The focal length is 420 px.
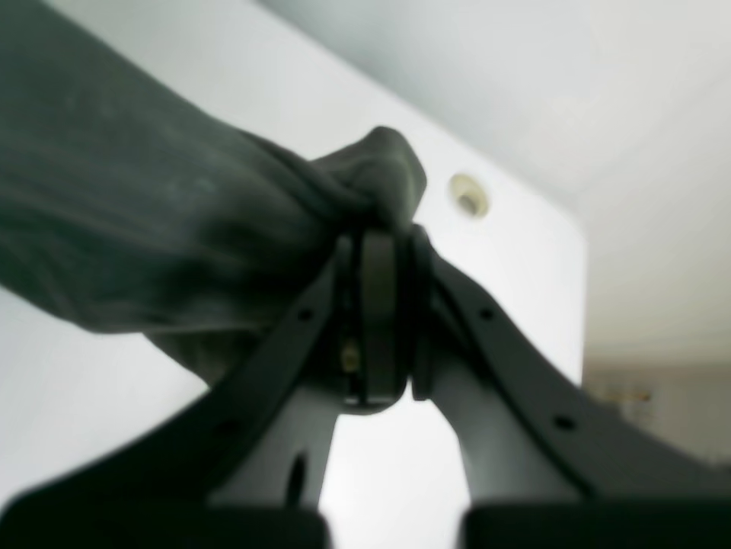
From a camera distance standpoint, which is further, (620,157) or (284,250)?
(620,157)

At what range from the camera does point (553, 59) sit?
1.581 ft

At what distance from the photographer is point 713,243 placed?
0.670 metres

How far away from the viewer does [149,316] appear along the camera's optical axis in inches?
5.47

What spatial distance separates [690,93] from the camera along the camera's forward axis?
0.470m

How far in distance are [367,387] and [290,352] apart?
1.28 inches

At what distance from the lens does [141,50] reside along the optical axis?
37.3 centimetres

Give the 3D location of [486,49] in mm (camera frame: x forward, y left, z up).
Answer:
(495, -147, 272)

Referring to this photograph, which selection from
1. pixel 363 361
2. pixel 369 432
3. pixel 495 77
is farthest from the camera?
pixel 495 77

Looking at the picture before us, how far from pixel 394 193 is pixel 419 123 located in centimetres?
41.2

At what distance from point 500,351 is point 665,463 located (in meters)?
0.028

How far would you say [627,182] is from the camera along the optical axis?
0.608m

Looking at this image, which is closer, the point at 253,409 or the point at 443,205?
the point at 253,409

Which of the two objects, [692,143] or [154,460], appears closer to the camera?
[154,460]

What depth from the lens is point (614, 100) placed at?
504 millimetres

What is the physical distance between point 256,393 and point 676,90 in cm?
61.2

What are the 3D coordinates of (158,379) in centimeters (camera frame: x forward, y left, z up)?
(31.3, 14.9, -7.6)

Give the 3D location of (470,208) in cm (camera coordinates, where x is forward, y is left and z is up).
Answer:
(49.5, -12.8, 7.9)

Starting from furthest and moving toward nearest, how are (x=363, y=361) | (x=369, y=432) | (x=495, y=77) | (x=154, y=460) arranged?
(x=495, y=77) > (x=369, y=432) > (x=363, y=361) > (x=154, y=460)

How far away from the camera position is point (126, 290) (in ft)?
0.449

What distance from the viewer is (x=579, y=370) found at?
514 millimetres

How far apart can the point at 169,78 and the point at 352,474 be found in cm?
37.5
